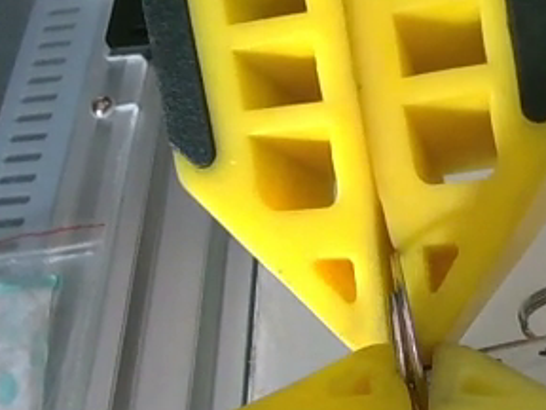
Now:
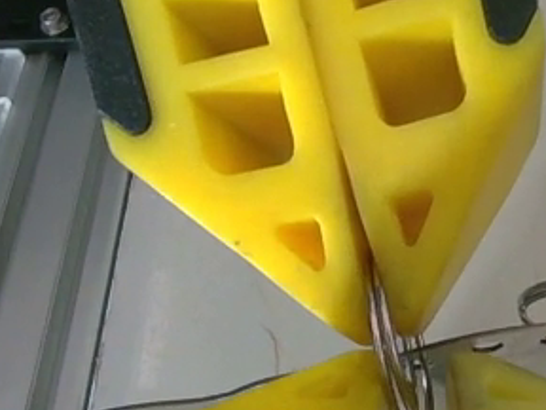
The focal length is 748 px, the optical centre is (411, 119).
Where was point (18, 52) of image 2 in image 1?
[139, 57]
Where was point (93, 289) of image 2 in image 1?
[238, 292]
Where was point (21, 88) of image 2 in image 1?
[147, 93]
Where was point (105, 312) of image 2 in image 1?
[252, 315]
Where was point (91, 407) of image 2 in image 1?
out of view
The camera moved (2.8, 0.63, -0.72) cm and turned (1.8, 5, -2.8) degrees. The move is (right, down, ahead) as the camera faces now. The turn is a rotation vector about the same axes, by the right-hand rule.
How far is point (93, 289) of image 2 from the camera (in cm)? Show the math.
In image 1: (238, 292)
Lens distortion: small
Without the rotation = (238, 292) rotated by (-1.8, -5, 2.8) degrees = (157, 311)
Shift in x = 157 - 93 = 64 px
Pixels from centre = 157 - 411 = -254 px
Depth = (focal length * move right - pixels from centre * move ahead) / shift = (748 * 2.8 - (-254) * (-0.72)) / 64 = (2094.4 - 182.88) / 64 = 1911.52 / 64 = 29.9 cm
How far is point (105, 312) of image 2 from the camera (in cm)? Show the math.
In image 1: (252, 315)
Lens distortion: small
Without the rotation = (252, 315) rotated by (-1.8, -5, 2.8) degrees = (170, 335)
Shift in x = 170 - 105 = 65 px
Pixels from centre = 170 - 411 = -241 px
Depth = (focal length * move right - pixels from centre * move ahead) / shift = (748 * 2.8 - (-241) * (-0.72)) / 65 = (2094.4 - 173.52) / 65 = 1920.88 / 65 = 29.6 cm
